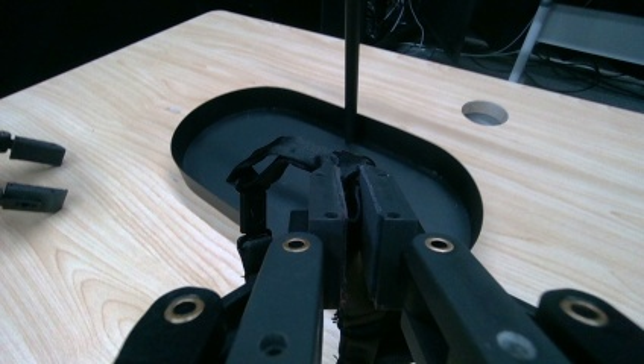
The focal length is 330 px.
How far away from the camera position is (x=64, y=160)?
0.351 m

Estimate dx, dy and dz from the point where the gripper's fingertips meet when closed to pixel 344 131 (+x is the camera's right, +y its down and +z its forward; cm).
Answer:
(1.5, -5.9, 23.2)

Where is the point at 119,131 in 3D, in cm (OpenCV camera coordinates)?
(-23.6, -5.9, 38.3)

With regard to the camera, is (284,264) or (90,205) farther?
(90,205)

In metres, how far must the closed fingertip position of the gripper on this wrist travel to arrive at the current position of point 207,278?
0.175

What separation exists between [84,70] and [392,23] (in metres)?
1.622

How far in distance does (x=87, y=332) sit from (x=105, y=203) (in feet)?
0.402

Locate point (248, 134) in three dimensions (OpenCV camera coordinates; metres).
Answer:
(-0.080, -0.052, 0.360)

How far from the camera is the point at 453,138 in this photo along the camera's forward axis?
1.123ft

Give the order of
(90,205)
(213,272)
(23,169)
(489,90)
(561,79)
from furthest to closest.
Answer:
(561,79) > (489,90) > (23,169) > (90,205) > (213,272)

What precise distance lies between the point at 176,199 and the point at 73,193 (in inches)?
4.18

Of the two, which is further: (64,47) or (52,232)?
(64,47)

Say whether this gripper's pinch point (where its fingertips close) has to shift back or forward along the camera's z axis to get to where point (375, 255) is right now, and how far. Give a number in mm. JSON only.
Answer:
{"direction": "back", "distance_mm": 33}

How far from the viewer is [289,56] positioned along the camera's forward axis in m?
0.493

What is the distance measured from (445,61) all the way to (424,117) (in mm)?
1551

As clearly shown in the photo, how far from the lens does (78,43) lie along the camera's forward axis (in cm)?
93.5

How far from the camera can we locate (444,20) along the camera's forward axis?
1594mm

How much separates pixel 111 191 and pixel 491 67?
72.59 inches

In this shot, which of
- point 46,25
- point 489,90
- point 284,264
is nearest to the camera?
point 284,264

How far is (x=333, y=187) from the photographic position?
0.305 feet

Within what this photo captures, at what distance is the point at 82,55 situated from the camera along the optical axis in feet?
3.140

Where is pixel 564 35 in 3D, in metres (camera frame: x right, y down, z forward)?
(0.962, -0.581, 1.298)

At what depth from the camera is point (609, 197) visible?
27.8 cm

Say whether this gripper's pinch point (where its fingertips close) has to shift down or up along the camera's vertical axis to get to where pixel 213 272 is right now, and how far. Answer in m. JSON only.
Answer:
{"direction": "down", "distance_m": 0.062}

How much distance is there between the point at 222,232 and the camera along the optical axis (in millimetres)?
272

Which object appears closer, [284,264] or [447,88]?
[284,264]

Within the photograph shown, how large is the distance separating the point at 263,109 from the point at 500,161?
259mm
